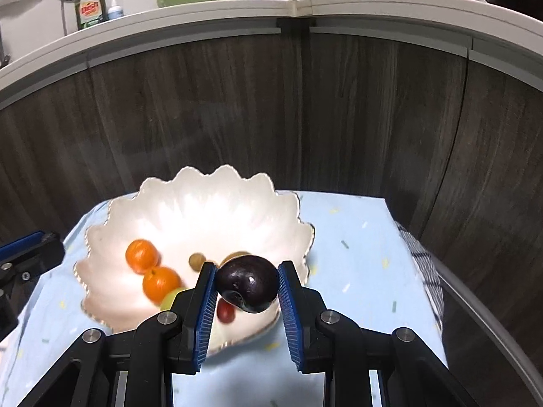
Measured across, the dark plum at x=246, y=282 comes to 1 inch.
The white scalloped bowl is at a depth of 15 inches.
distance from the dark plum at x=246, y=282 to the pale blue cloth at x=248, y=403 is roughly 7 inches
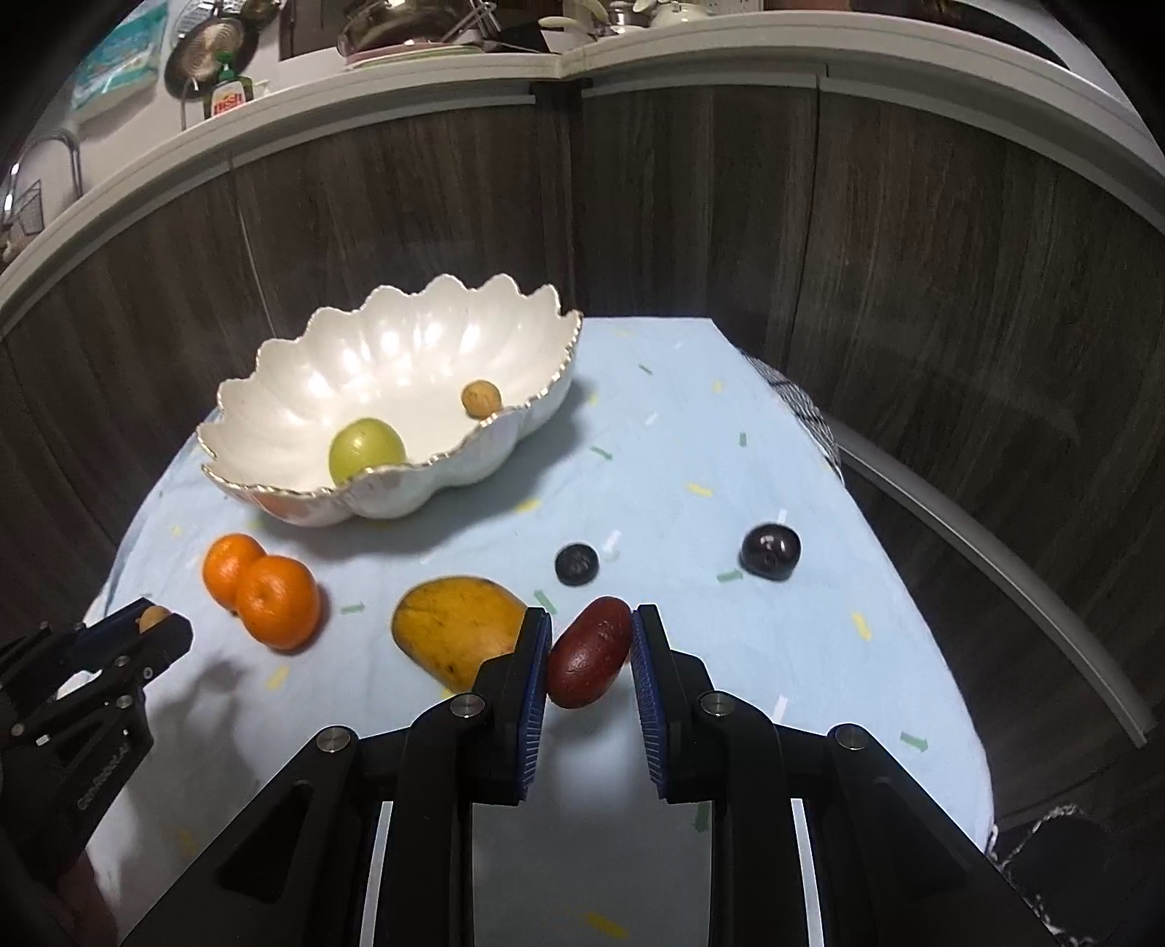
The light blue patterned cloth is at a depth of 11 inches.
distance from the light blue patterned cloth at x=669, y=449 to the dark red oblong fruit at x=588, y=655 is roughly 8 inches
